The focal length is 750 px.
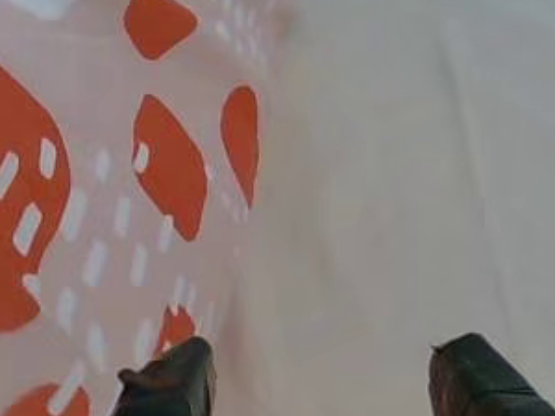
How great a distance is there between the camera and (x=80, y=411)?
0.22 meters

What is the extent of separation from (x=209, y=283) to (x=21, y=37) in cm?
13.4

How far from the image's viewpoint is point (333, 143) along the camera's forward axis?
19.71 inches

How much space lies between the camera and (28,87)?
250 mm

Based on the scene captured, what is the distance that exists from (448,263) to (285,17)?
256mm

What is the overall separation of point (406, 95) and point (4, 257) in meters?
0.38

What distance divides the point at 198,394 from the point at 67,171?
17.7 cm

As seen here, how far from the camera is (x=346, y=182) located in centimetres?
47.6

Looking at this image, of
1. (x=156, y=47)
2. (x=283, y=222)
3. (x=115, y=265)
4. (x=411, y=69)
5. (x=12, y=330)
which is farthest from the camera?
(x=411, y=69)

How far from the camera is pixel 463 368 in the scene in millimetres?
94

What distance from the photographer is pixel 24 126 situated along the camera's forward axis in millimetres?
241

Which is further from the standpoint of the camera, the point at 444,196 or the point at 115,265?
the point at 444,196

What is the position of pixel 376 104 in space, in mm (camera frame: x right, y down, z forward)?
(68, -70, 530)

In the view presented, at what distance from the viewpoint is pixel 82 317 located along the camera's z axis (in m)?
0.23

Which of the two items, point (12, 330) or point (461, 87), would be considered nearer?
point (12, 330)

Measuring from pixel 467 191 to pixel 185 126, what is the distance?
21.0 centimetres

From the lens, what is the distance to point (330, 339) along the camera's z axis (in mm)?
394

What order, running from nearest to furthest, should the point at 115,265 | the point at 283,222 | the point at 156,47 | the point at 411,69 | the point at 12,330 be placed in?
1. the point at 12,330
2. the point at 115,265
3. the point at 156,47
4. the point at 283,222
5. the point at 411,69

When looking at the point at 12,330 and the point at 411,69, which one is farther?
the point at 411,69

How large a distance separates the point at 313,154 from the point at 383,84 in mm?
90

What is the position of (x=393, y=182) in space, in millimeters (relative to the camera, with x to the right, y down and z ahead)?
(72, -15, 477)

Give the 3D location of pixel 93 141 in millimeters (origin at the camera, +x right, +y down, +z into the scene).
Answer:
(-66, -24, 272)

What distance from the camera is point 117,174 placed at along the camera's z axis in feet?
0.91
